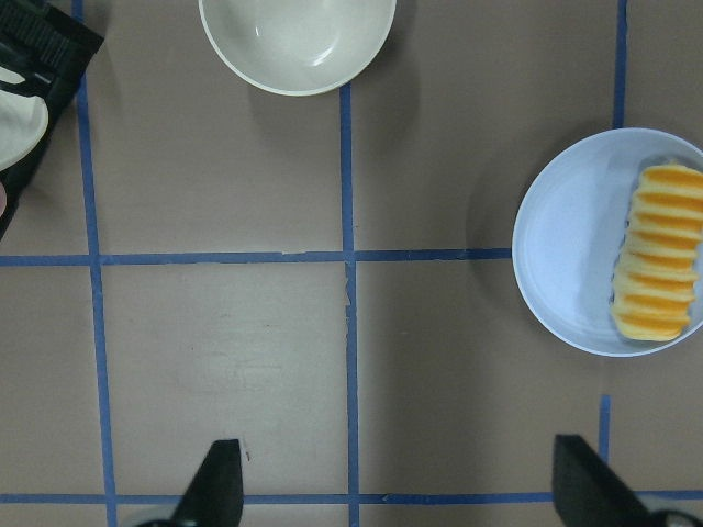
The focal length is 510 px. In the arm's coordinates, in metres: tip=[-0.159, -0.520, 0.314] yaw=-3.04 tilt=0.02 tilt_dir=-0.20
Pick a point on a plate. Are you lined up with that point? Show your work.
Plate: at (572, 214)
Spot straight below the gripper: (375, 293)
Offset right in the image ~ 0.181 m
Offset up in the image ~ 0.072 m
Image right, in the arm's axes = (cos(yaw), sin(yaw)) = (cos(-3.04), sin(-3.04)) = (-0.995, -0.101)
Image up, in the arm's axes = (-sin(yaw), cos(yaw)) = (0.101, -0.995)
Move = offset right * image right + offset up * image up = 0.181 * (-0.995, -0.101) + 0.072 * (0.101, -0.995) = (-0.173, -0.090) m
New position = tip + move = (-0.159, -0.520) + (-0.173, -0.090) = (-0.332, -0.610) m
Distance to move = sqrt((-0.173)**2 + (-0.090)**2) = 0.195 m
Lined up (within 0.02 m)? 0.195 >= 0.02, so no
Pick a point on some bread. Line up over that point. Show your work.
Bread: at (655, 277)
Spot straight below the gripper: (375, 293)
Offset right in the image ~ 0.241 m
Offset up in the image ~ 0.018 m
Image right, in the arm's axes = (cos(yaw), sin(yaw)) = (cos(-3.04), sin(-3.04)) = (-0.995, -0.101)
Image up, in the arm's axes = (-sin(yaw), cos(yaw)) = (0.101, -0.995)
Move = offset right * image right + offset up * image up = 0.241 * (-0.995, -0.101) + 0.018 * (0.101, -0.995) = (-0.238, -0.042) m
New position = tip + move = (-0.159, -0.520) + (-0.238, -0.042) = (-0.397, -0.562) m
Distance to move = sqrt((-0.238)**2 + (-0.042)**2) = 0.242 m
Lined up already (within 0.02 m)? 0.242 >= 0.02, so no
